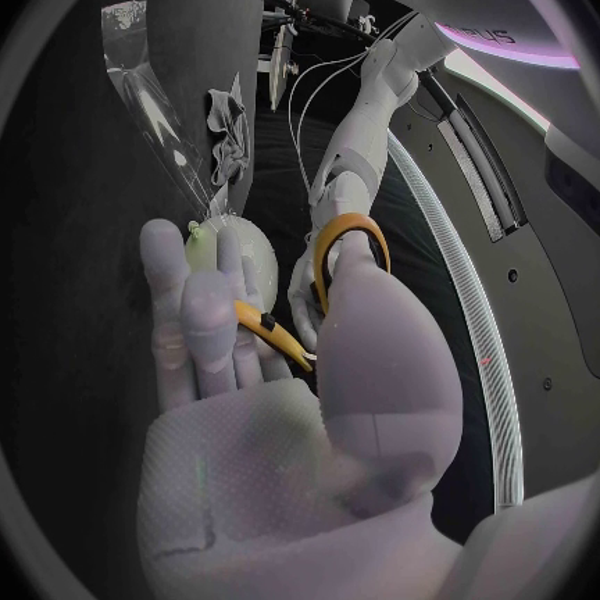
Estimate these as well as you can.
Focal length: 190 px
From the viewpoint of this photo, point column 447, row 268 is 135 centimeters away.
From the viewpoint of this photo, point column 411, row 256 is 129 centimeters away.
From the viewpoint of this photo, point column 429, row 139 is 140 centimeters away.
From the viewpoint of this photo, point column 263, row 206 is 111 centimeters away.
From the viewpoint of this photo, point column 240, row 136 is 42 centimeters away.
From the viewpoint of this photo, point column 214, row 157 is 32 centimeters away.
